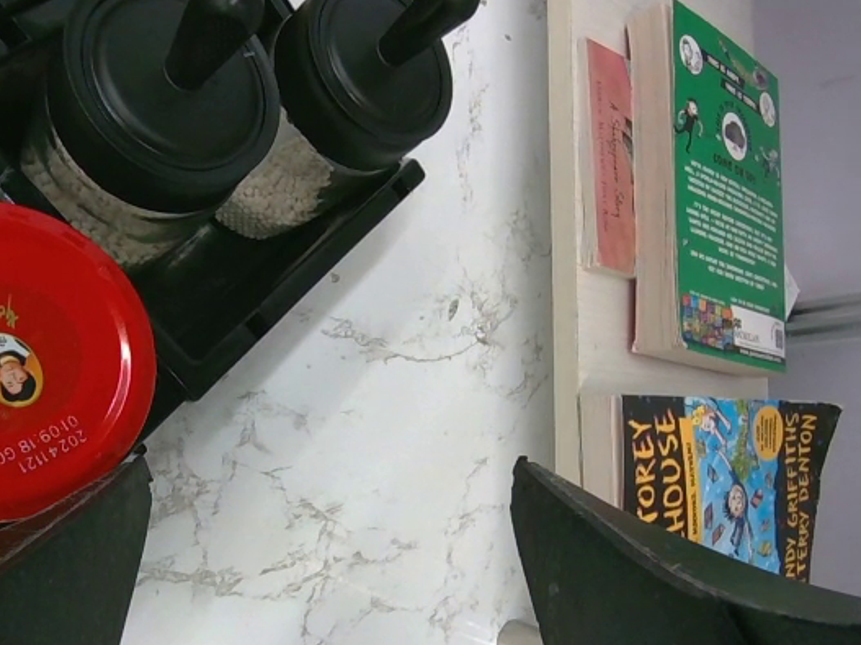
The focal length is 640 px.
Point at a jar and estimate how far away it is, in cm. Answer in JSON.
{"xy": [156, 116], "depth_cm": 16.9}
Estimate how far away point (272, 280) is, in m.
0.234
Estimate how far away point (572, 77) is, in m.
0.342
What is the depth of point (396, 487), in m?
0.345
